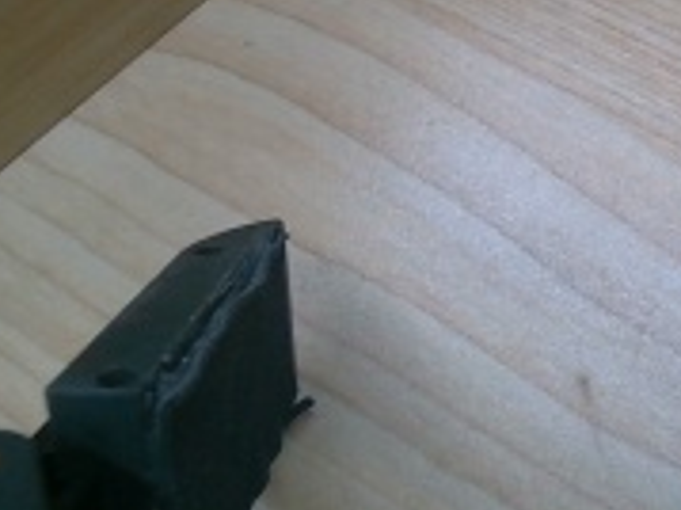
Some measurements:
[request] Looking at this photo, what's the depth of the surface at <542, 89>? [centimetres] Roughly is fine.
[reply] around 12 centimetres
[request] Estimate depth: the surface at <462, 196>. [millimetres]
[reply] around 116 millimetres
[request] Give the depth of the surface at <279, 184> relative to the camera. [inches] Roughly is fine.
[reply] around 5 inches
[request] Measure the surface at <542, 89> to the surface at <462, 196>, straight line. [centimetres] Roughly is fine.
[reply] around 2 centimetres
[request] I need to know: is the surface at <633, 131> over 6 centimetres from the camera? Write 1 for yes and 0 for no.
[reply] 1
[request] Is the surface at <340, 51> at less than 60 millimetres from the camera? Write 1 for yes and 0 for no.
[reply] 0
